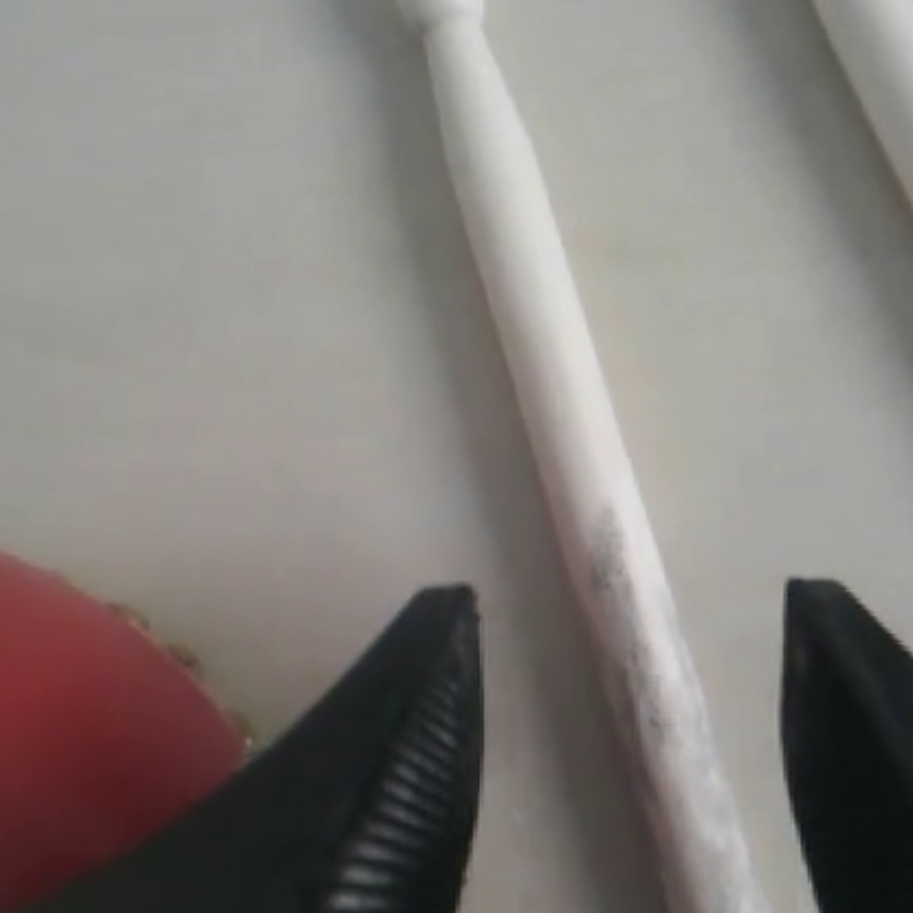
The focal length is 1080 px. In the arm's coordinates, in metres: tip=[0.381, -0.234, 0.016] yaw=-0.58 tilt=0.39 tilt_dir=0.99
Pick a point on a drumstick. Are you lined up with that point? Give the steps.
Drumstick: pixel (595, 500)
Where the gripper would land: (629, 601)
Gap right in the image: about -0.005 m
Gap up in the image: about 0.015 m
Image right, in the arm's axes = (cos(yaw), sin(yaw)) = (cos(-0.58), sin(-0.58)) = (0.836, -0.548)
Image up, in the arm's axes = (-sin(yaw), cos(yaw)) = (0.548, 0.836)
Move = gap right * image right + gap up * image up = -0.005 * (0.836, -0.548) + 0.015 * (0.548, 0.836) = (0.004, 0.015) m
New position = tip + move = (0.381, -0.234) + (0.004, 0.015) = (0.385, -0.219) m
Length of the move = sqrt(0.004^2 + 0.015^2) = 0.016 m
Lined up (within 0.02 m)? 0.016 < 0.02, so yes
